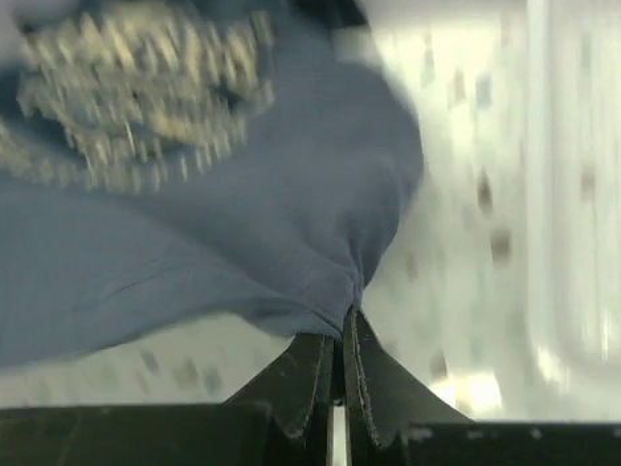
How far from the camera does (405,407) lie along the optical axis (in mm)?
77

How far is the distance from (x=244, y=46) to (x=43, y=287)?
0.791 ft

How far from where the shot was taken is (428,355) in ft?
1.219

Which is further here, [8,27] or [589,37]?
[8,27]

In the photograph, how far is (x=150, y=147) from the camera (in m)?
0.411

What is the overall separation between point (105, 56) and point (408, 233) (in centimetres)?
28.7

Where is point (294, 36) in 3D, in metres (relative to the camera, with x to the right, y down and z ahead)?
(-0.013, -0.162, 0.439)

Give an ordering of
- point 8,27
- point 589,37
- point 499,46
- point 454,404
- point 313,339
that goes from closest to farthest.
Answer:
point 313,339, point 454,404, point 589,37, point 499,46, point 8,27

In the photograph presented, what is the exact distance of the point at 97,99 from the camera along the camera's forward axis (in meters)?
0.431

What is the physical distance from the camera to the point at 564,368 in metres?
0.343

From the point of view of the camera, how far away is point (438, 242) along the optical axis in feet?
1.324

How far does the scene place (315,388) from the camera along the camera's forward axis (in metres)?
0.086

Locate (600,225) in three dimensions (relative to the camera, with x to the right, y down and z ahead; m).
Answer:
(0.217, -0.006, 0.375)

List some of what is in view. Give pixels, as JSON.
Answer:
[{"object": "cloth", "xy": [175, 244]}]

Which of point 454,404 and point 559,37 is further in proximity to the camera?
point 559,37

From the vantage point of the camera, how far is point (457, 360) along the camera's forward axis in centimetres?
36.5

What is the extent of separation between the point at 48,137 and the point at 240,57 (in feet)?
0.540

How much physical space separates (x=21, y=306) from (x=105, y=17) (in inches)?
10.29
